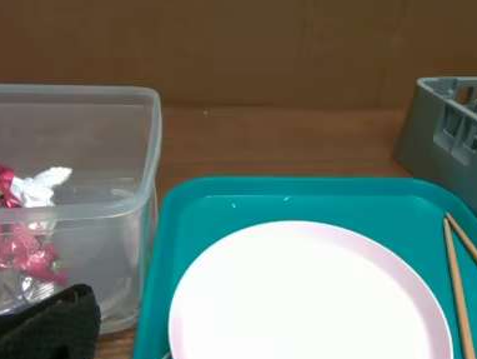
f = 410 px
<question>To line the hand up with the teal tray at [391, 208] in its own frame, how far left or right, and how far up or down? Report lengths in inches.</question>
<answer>right by 3.9 in; down by 6.1 in</answer>
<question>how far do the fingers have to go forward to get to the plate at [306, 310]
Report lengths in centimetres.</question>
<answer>14.5 cm</answer>
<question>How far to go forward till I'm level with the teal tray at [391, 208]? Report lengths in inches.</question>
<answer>11.4 in</answer>
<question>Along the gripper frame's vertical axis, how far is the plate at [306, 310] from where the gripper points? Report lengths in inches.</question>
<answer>down by 6.0 in</answer>
